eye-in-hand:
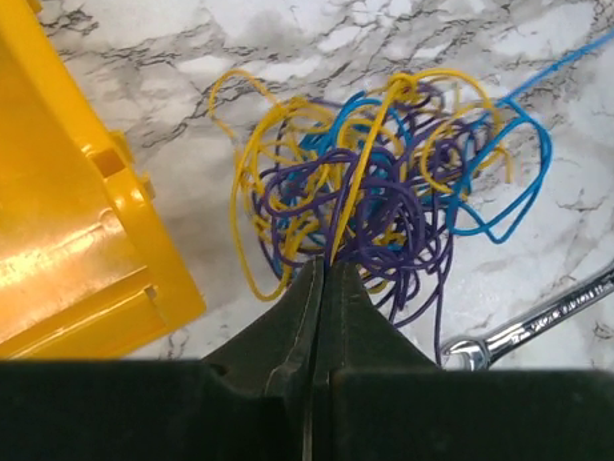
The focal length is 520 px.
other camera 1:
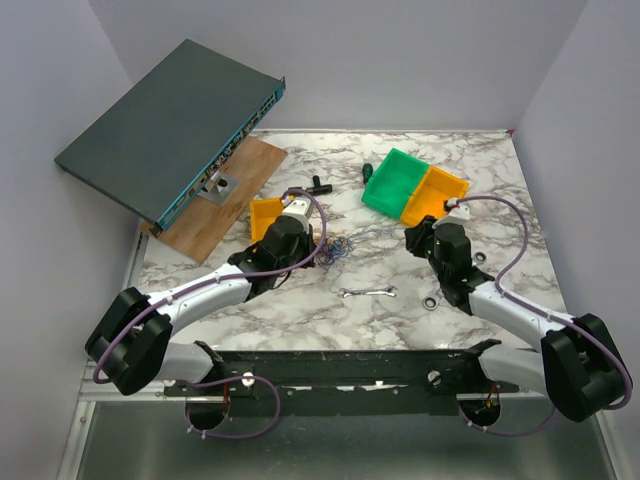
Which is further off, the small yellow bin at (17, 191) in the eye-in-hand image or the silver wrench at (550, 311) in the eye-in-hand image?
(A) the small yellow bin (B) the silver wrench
(B)
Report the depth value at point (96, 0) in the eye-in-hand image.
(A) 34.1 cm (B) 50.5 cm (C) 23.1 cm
(C)
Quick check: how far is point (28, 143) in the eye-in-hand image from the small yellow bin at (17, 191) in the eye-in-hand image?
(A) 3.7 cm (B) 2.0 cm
(B)
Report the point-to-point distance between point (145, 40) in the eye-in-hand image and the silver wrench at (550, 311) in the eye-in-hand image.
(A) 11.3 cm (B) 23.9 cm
(B)
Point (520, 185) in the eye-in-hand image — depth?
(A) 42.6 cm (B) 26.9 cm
(B)
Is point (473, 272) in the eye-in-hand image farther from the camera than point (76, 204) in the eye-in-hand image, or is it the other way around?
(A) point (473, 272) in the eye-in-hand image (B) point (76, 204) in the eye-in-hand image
(A)
